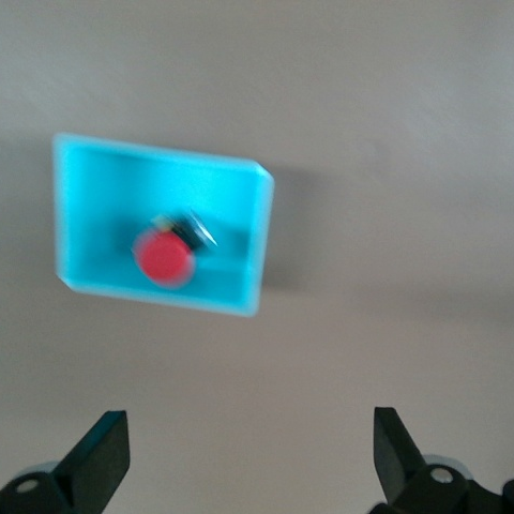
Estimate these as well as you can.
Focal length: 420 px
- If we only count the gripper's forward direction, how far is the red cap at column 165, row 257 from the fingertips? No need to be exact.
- around 127 mm
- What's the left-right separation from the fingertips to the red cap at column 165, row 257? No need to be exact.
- 69 mm left
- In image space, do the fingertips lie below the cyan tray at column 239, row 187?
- yes
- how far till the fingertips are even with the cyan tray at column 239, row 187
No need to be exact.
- around 196 mm
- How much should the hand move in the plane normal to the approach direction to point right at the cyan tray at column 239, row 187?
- 24 mm left, then 108 mm up
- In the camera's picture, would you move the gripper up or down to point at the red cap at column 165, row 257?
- up
